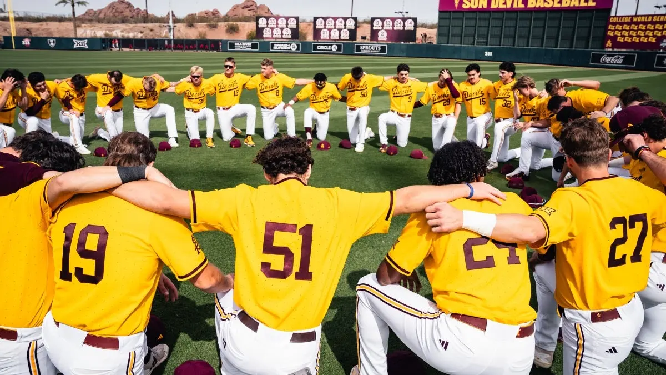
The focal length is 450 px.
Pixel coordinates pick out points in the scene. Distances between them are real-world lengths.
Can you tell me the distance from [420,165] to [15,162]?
8.16 metres

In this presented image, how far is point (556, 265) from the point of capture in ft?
11.0

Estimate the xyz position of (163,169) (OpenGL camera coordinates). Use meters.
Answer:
(-3.50, 0.37, -9.38)

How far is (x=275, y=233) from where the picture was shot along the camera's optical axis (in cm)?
283

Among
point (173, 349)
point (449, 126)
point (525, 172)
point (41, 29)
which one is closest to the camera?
point (173, 349)

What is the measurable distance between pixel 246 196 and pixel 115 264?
884 millimetres

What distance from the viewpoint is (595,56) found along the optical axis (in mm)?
31891

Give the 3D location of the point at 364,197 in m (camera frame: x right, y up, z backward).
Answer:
(0.21, -0.07, -3.04)

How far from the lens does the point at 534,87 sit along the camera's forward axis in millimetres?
9781

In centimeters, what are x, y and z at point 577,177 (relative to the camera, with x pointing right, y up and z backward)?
(182, 7, -338)

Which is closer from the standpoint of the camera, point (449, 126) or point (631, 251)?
point (631, 251)

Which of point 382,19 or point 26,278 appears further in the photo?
point 382,19

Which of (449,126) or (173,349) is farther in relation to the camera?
(449,126)

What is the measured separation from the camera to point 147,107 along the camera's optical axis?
11.6 meters

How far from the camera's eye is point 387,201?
3.04 m

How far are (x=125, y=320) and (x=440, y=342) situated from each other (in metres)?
2.01

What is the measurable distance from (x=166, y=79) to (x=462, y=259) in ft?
72.7

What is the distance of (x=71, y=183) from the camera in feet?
8.59

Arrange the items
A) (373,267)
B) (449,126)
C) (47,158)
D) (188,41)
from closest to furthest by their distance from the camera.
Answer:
(47,158)
(373,267)
(449,126)
(188,41)

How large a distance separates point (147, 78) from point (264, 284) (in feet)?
32.2

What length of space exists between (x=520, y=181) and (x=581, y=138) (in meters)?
5.87

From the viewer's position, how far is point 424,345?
10.1 feet

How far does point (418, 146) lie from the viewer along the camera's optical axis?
39.4ft
